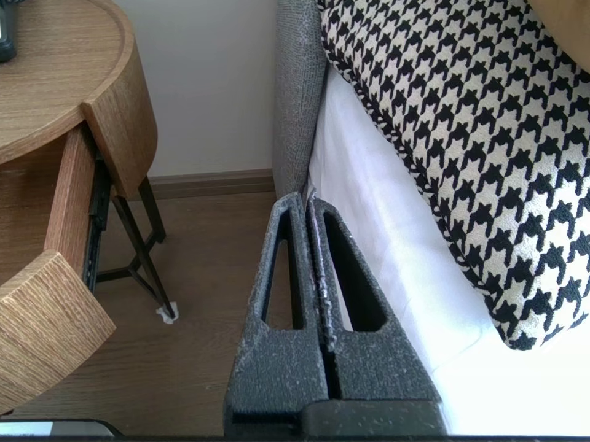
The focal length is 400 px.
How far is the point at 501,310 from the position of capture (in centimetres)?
19.3

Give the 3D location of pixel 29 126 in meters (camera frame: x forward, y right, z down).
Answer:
(0.345, -0.245, -0.087)

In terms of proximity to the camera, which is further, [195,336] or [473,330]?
[195,336]

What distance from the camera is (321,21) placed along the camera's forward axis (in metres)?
0.375

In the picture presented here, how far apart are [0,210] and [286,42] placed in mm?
360

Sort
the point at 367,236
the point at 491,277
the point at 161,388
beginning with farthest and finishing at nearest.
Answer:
the point at 161,388 → the point at 367,236 → the point at 491,277

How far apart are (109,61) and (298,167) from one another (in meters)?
0.266

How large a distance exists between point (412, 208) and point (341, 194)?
12.0 cm

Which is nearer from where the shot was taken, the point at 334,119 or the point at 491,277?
the point at 491,277

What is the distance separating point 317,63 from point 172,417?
0.649 m

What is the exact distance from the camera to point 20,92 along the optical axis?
0.375 meters

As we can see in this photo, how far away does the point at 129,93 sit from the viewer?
40.6 centimetres

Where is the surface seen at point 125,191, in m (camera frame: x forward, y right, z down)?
(0.450, -0.200, -0.035)

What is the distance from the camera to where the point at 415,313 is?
25.7cm

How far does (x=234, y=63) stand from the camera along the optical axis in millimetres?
720

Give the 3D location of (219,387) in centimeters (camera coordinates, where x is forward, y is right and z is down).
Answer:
(74.0, -14.4, 31.6)

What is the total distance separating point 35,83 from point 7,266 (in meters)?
0.187

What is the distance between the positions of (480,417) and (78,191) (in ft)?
1.238

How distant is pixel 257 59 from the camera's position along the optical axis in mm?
716

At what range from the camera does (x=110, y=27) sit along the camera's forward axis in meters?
0.448

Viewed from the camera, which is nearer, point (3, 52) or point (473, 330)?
point (473, 330)

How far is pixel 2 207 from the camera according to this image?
40.6 centimetres

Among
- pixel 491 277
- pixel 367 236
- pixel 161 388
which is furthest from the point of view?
pixel 161 388
